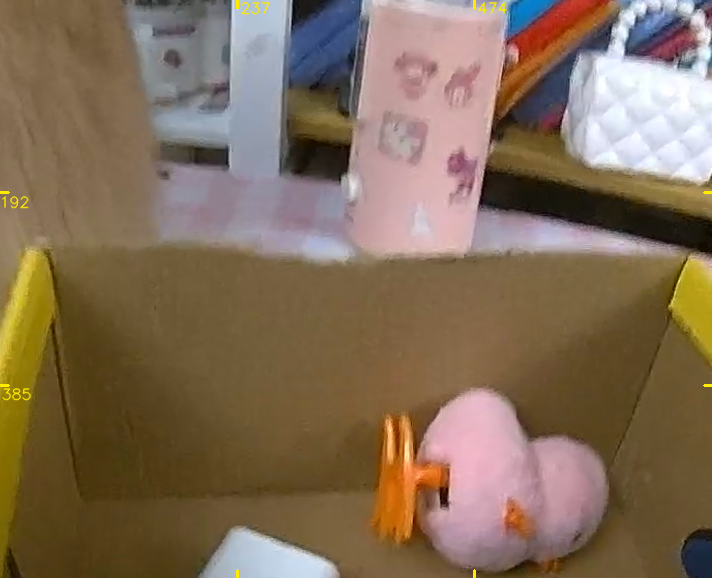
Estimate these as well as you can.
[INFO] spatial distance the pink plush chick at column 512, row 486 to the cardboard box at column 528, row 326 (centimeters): 6
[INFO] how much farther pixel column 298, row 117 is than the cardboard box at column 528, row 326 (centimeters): 31
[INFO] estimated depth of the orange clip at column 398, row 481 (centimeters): 27
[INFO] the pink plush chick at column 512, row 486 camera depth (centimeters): 27
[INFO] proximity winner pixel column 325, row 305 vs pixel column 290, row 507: pixel column 325, row 305
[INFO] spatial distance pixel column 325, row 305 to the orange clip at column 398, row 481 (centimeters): 7
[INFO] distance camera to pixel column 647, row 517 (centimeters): 30
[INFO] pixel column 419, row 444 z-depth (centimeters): 30
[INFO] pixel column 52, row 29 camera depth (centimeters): 29
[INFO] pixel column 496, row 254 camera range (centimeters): 27
